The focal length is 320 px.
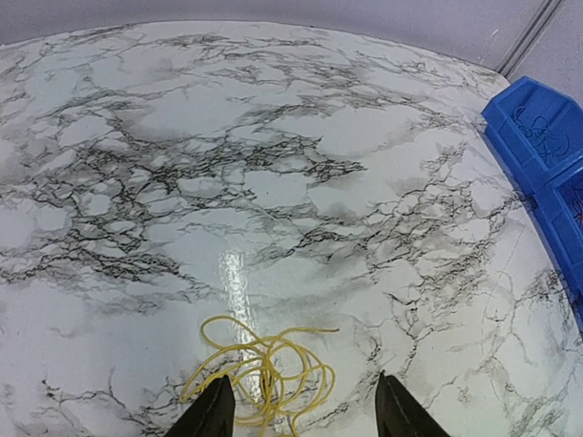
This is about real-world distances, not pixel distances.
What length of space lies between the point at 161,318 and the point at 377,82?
405 mm

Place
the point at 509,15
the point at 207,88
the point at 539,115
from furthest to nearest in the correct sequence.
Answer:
the point at 509,15
the point at 539,115
the point at 207,88

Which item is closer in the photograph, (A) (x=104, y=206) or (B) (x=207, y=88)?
(A) (x=104, y=206)

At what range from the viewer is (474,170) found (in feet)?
1.223

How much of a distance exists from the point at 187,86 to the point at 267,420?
33.5cm

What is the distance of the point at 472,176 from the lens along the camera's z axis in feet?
1.195

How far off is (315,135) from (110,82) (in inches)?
9.77

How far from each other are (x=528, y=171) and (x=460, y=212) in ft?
0.485

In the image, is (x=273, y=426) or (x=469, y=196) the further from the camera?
(x=469, y=196)

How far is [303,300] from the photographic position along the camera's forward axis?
235 millimetres

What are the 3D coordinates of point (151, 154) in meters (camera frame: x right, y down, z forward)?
(-0.129, -0.059, 0.274)

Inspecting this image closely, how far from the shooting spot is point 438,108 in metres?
0.432

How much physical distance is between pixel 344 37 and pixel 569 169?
1.326 feet

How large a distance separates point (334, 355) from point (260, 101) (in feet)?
0.880

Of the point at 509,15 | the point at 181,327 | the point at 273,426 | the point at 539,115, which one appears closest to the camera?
the point at 273,426

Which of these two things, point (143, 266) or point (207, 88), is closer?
point (143, 266)

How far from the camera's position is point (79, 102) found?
11.42 inches

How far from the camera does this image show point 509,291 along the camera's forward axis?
0.282 metres

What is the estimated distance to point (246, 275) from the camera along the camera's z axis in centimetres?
23.5

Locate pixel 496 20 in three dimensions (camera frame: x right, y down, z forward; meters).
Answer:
(0.461, -0.455, 0.535)

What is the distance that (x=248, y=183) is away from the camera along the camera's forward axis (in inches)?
11.00

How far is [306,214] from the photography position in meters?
0.276

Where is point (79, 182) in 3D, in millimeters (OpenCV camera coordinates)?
(-187, -32, 242)
